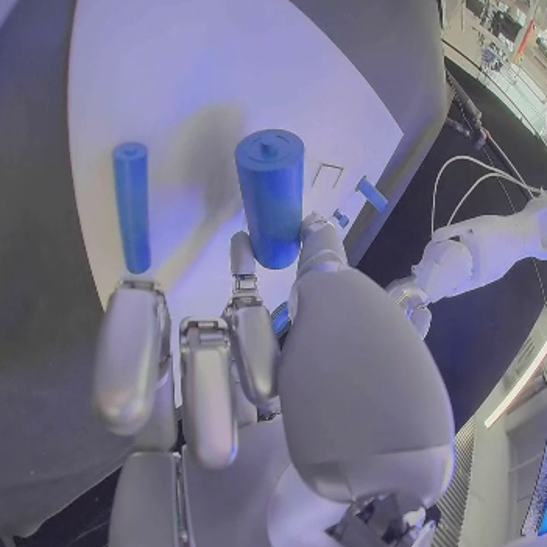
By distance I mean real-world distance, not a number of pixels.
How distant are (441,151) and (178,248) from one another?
2.635 feet

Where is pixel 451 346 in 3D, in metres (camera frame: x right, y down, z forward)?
(0.795, 0.251, 0.708)

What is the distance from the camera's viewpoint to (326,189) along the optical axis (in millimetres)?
182

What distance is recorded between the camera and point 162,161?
0.089 meters

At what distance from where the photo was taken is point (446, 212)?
0.547 metres

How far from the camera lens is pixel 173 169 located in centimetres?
9.5

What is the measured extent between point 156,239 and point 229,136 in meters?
0.062

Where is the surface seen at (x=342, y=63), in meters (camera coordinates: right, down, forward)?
(0.047, -0.125, 0.122)

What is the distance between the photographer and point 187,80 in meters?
0.074

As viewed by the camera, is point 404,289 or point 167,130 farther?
point 404,289

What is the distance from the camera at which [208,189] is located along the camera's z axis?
0.119 metres

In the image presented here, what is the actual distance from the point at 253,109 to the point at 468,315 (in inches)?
39.74

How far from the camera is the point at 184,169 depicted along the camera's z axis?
100mm

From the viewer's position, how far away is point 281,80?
0.342 feet

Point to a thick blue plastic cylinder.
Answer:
(271, 197)

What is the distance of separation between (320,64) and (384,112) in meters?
0.144

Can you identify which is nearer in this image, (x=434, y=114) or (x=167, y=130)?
(x=167, y=130)

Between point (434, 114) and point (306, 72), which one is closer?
point (306, 72)
